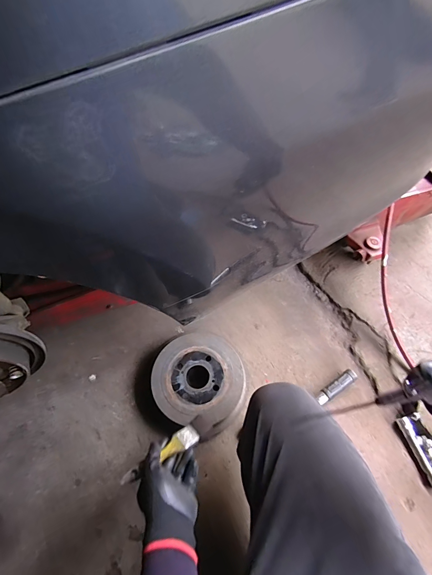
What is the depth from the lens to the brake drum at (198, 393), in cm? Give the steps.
Opposite edges: (202, 332), (202, 441)
Actual size across the line of sight ≈ 26.2 cm
Size in the image = 441 − 332 = 109 px
Focal length ≈ 310 px
Distance = focal length × actual size / size in the image = 310 × 26.2 / 109 = 74.5 cm
